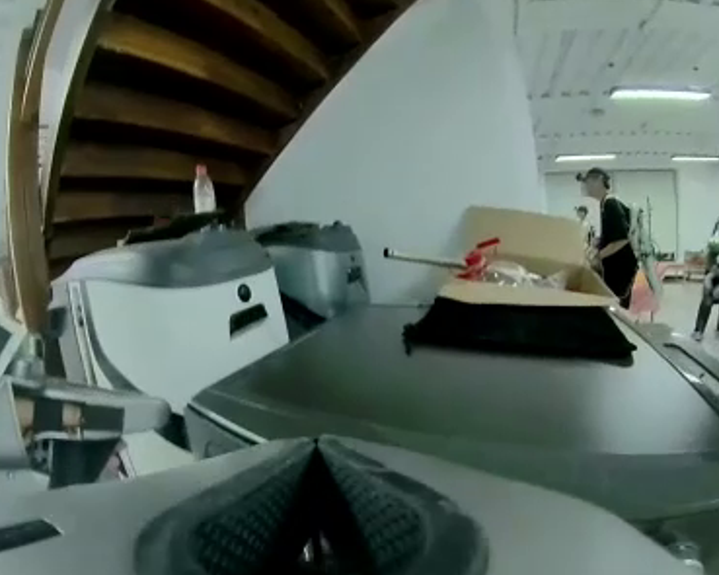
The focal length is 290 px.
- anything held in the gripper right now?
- nothing visible
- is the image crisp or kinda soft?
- soft and a bit blurry
- camera to the spot at pixel (112, 92) distance pls
- ~31.7 inches
- What's the camera's distance to the spot at pixel (168, 203)?
- ~59.1 inches
- How far is the bottle @ (201, 191) from where the picture was taken?
- ~31.5 inches
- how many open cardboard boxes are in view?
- one
